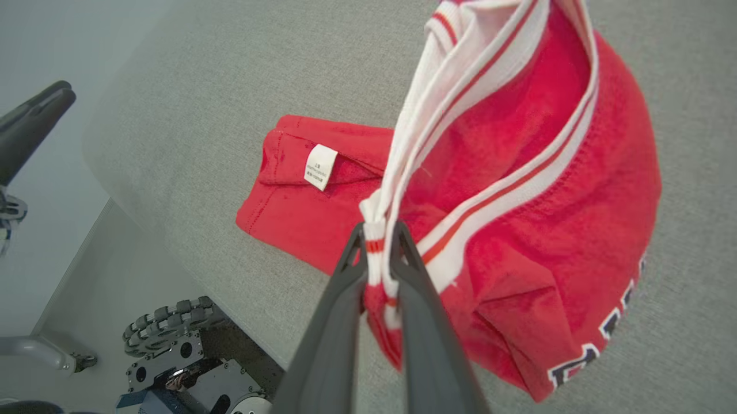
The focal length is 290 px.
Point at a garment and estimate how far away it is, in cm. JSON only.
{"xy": [518, 202], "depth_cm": 14.0}
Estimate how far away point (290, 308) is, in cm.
22.7
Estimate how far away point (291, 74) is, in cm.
29.0
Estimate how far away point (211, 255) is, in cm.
26.9
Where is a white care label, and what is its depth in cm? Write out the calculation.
Position in the image: (320, 167)
Edge pixels: (312, 184), (326, 146)
Size in the image = sqrt((326 - 312)^2 + (184 - 146)^2) = 40 px
Physical size ≈ 3.1 cm
Depth = focal length * physical size / size in the image = 290 * 3.1 / 40 = 22.5 cm
